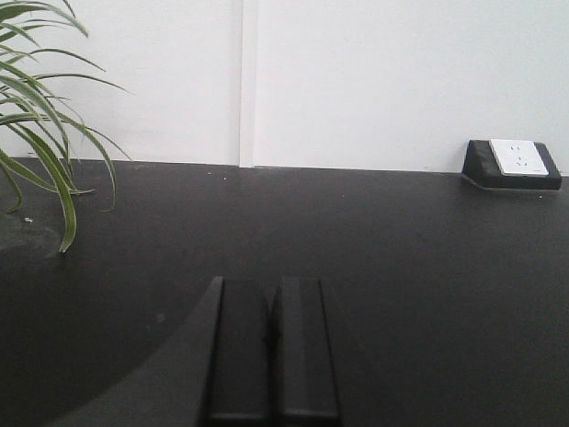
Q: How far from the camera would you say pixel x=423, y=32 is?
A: 80 cm
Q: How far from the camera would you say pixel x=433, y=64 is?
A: 82 cm
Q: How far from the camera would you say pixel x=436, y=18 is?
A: 79 cm
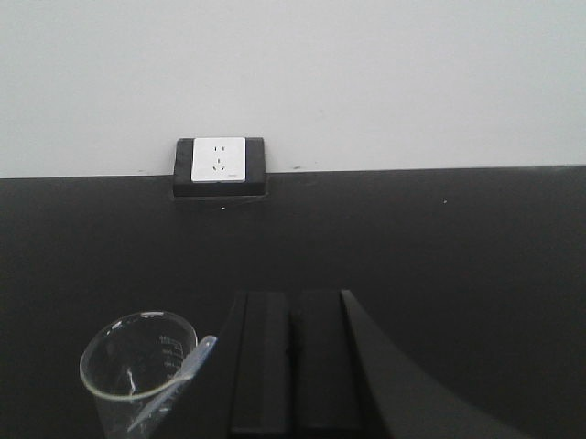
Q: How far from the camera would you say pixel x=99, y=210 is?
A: 70 cm
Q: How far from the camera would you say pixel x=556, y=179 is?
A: 77 cm
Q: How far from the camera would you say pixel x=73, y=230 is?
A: 65 cm
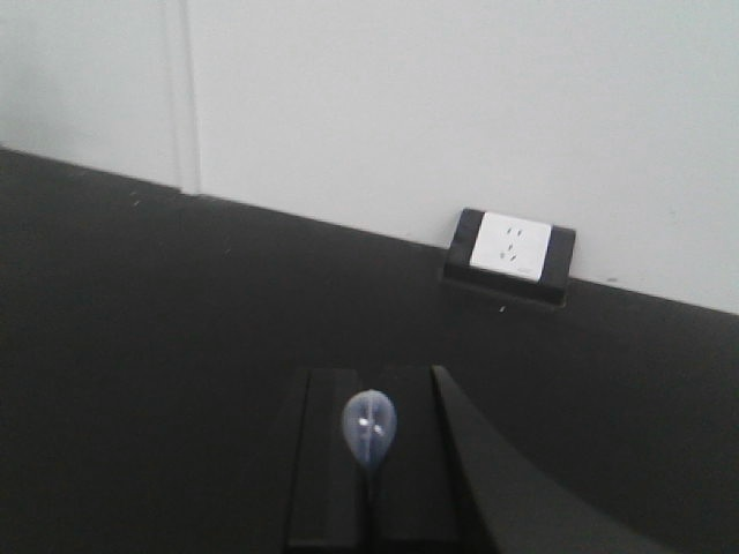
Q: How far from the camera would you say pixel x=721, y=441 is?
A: 51 cm
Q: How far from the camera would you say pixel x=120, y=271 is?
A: 68 cm
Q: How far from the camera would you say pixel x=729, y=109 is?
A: 63 cm
